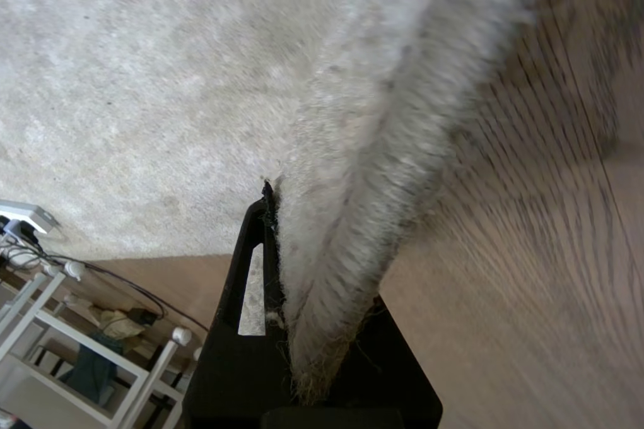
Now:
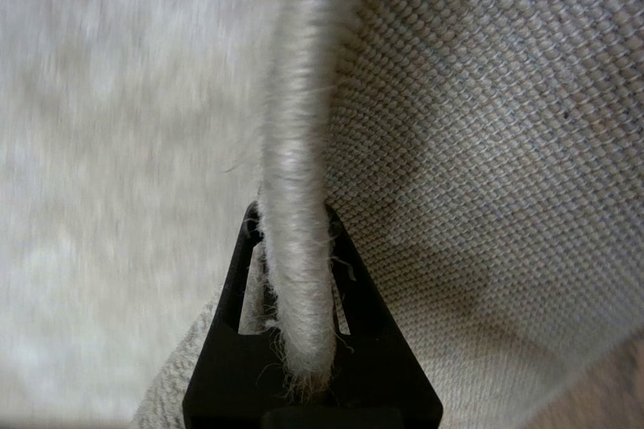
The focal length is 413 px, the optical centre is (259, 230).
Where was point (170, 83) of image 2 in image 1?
out of view
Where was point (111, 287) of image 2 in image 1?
[72, 145]
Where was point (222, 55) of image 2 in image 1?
out of view
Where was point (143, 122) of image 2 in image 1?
[8, 19]
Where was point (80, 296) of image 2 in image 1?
[63, 156]
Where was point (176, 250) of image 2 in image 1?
[81, 111]
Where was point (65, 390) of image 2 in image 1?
[101, 229]
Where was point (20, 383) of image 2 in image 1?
[78, 227]
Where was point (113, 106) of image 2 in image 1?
out of view
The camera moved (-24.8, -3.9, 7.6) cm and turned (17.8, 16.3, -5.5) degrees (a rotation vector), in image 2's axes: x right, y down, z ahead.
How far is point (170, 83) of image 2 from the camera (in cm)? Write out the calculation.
Same point in image 1: out of view, so can't triangulate
Depth ~ 24.8 cm
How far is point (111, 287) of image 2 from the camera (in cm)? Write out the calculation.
Same point in image 1: (72, 145)
Lens distortion: small
Corrected for the turn = (72, 145) rotated by (-17.8, -16.3, 5.5) degrees = (-84, 245)
Disparity in x = -84 - 111 = -195 px
Pixels from centre = -84 - 259 = -343 px
Depth = (focal length * move right - pixels from centre * move ahead) / disparity = (413 * (-24.8) - (-343) * 7.6) / (-195) = (-10242.4 - (-2606.8)) / (-195) = -7635.6 / (-195) = 39.2 cm
